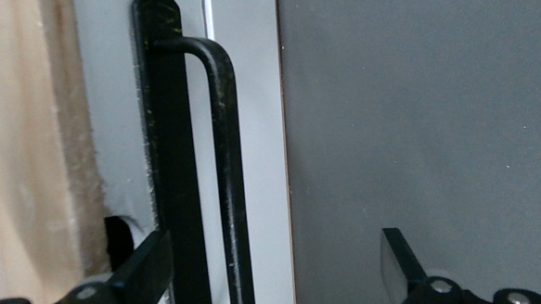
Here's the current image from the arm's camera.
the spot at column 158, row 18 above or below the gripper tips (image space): above
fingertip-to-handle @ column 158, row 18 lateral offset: left by 2 inches
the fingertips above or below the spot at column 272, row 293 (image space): above
